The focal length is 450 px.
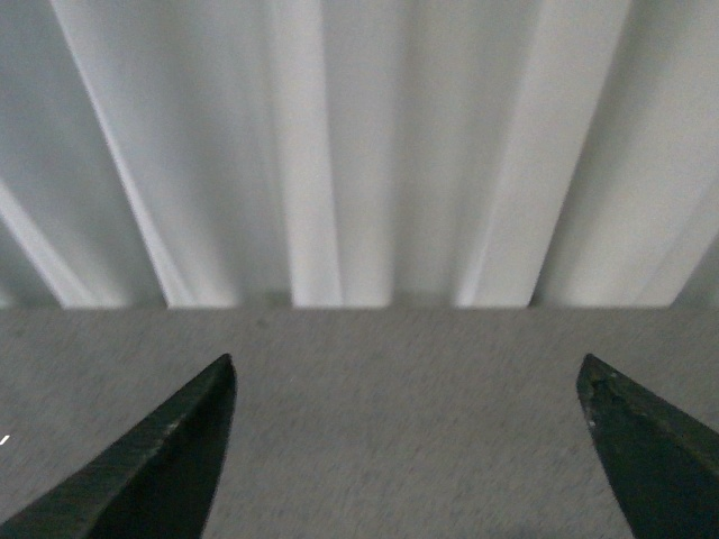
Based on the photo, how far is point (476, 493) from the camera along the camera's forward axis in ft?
1.27

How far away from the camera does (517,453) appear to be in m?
0.42

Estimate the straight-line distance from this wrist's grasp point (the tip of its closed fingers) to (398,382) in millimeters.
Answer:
390

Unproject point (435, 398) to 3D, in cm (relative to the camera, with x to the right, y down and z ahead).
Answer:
(7.9, 12.7, 46.4)

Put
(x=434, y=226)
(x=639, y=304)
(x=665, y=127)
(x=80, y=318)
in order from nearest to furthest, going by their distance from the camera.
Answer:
(x=665, y=127) < (x=434, y=226) < (x=639, y=304) < (x=80, y=318)

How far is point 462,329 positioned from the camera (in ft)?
1.77

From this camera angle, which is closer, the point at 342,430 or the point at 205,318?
the point at 342,430

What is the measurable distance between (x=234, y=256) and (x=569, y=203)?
0.36 m

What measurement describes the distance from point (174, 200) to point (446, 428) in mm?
347

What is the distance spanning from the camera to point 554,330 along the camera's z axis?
1.764ft

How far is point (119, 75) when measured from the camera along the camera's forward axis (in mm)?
344

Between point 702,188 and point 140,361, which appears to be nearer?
point 702,188

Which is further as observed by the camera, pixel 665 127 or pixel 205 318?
pixel 205 318

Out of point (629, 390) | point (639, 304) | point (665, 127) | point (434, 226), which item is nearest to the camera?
point (629, 390)

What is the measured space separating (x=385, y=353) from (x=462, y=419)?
0.11m

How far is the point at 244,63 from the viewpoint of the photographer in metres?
0.38

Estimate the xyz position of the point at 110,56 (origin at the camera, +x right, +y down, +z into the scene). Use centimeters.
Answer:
(-18.6, -16.4, 33.3)

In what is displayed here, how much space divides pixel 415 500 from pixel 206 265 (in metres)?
0.33

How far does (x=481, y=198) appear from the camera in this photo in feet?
1.47

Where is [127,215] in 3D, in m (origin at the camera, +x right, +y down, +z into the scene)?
(-0.261, -0.069, 0.501)

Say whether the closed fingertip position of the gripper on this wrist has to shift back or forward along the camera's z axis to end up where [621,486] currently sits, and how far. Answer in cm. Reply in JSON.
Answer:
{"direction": "back", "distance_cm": 1.7}

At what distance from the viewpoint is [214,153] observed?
41.8 cm

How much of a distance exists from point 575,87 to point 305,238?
286 millimetres

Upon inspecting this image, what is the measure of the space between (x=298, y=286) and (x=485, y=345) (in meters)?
0.23

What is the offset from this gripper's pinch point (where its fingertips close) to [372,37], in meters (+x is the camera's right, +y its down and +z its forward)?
(0.001, -0.198, 0.229)

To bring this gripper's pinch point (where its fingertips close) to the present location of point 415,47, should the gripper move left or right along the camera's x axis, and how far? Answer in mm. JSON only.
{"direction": "right", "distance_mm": 34}

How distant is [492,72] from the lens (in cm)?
36.5
